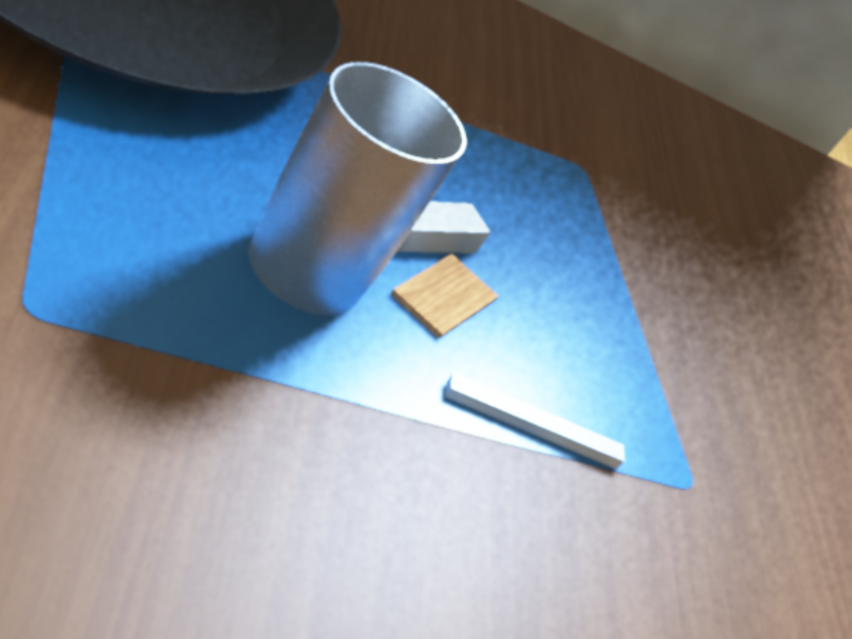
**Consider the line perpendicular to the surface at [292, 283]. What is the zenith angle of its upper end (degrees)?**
85

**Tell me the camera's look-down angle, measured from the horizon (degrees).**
36

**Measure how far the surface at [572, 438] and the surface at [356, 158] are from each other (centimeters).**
18.0

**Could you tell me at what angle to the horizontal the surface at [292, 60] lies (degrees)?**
35

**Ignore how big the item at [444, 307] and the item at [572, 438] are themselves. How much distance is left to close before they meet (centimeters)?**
2.9

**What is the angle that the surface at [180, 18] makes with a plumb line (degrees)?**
90

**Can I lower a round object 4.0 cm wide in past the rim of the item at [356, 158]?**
Yes

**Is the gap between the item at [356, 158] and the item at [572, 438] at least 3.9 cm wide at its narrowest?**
Yes

